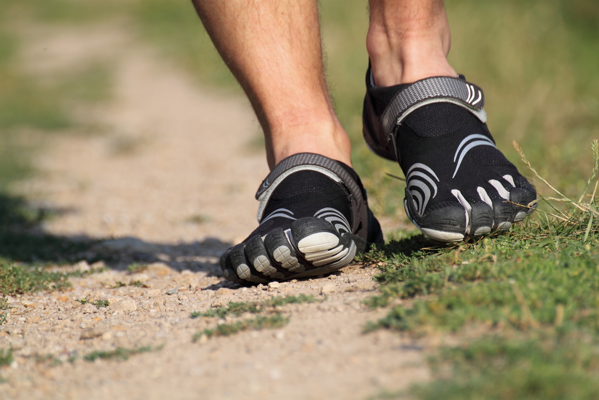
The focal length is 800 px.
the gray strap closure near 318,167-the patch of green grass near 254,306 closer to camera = The patch of green grass
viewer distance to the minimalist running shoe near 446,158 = 674 millimeters
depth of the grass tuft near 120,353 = 577 millimeters
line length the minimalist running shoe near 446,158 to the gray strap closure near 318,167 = 115 millimeters
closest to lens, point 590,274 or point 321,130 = Point 590,274
